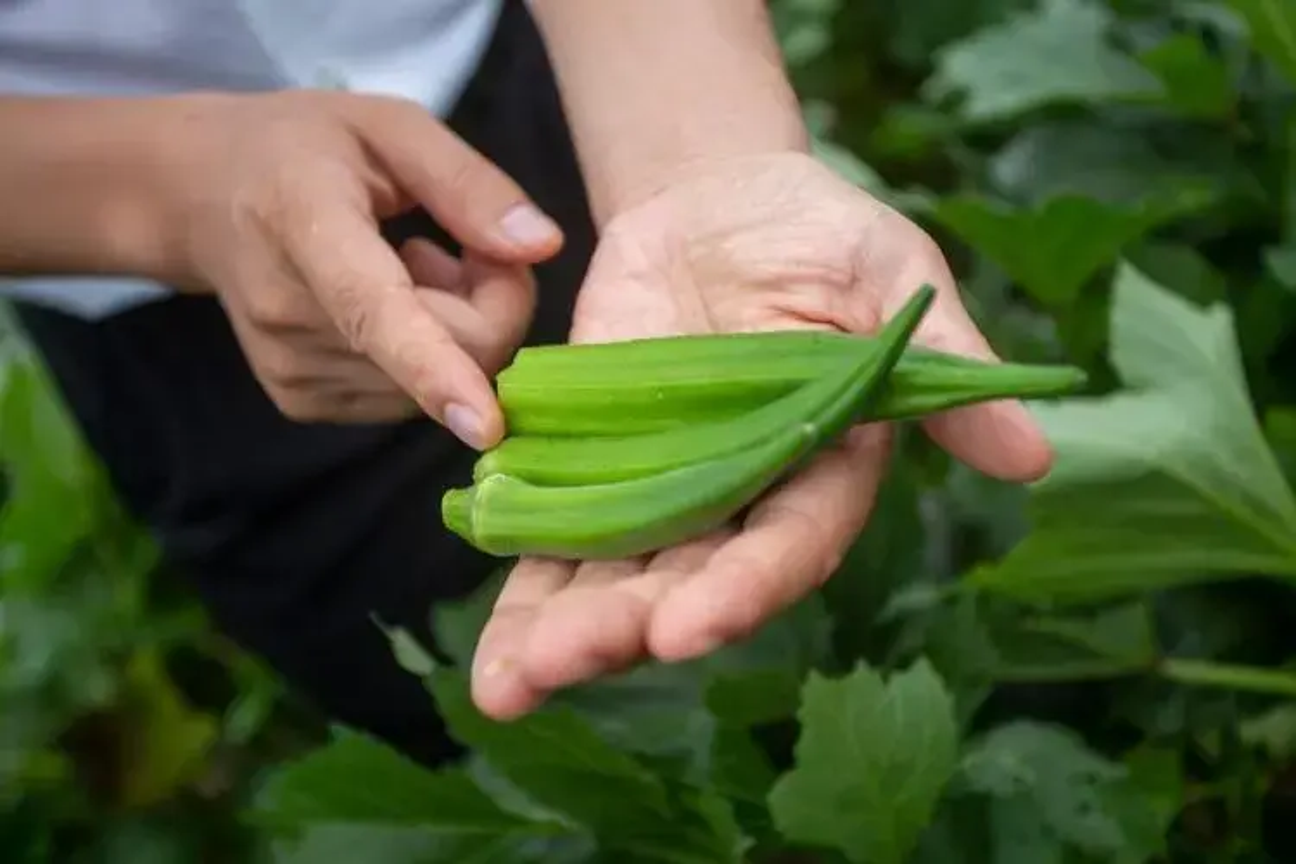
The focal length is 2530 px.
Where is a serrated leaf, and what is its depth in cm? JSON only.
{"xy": [591, 780], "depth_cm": 66.2}
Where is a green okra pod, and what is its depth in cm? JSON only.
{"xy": [735, 382], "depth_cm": 61.0}
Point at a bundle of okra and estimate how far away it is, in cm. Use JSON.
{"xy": [697, 431], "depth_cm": 61.4}
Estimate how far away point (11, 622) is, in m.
0.898
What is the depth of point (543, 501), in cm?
60.1
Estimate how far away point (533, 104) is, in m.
0.781
